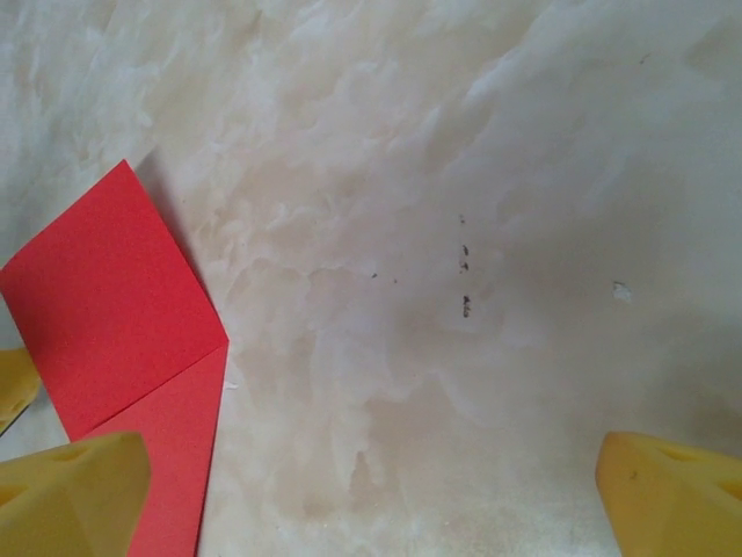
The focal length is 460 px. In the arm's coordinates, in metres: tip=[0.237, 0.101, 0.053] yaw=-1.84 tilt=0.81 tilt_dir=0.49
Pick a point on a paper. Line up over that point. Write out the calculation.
Paper: at (122, 331)
Going straight down, the gripper lands at: (465, 420)
Gap right in the picture ~ -0.158 m
Gap up in the picture ~ 0.026 m
Picture right, in the arm's axes = (cos(yaw), sin(yaw)) = (cos(-1.84), sin(-1.84)) = (-0.266, -0.964)
Picture up, in the arm's axes = (-sin(yaw), cos(yaw)) = (0.964, -0.266)
Move = gap right * picture right + gap up * picture up = -0.158 * (-0.266, -0.964) + 0.026 * (0.964, -0.266) = (0.067, 0.145) m
Goal = tip + move = (0.237, 0.101) + (0.067, 0.145) = (0.304, 0.246) m
Distance to move = sqrt(0.067**2 + 0.145**2) = 0.160 m
Lined up before the move (within 0.02 m)? 0.160 >= 0.02, so no
